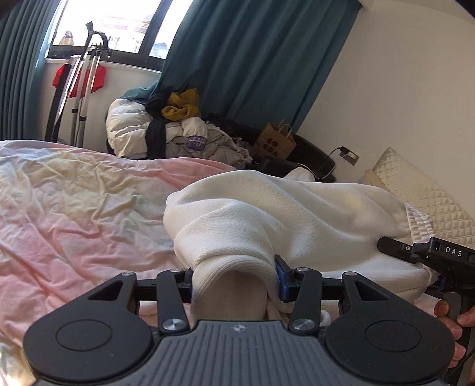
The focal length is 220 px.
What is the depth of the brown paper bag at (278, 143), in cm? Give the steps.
True size: about 30.1 cm
Edge pixels: (261, 132), (291, 151)
Size in the image = sqrt((291 - 261)^2 + (151 - 132)^2) = 36 px
Depth = focal length * true size / size in the image = 220 * 30.1 / 36 = 183.9 cm
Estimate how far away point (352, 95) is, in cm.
163.1
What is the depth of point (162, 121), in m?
1.19
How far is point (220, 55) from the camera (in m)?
1.40
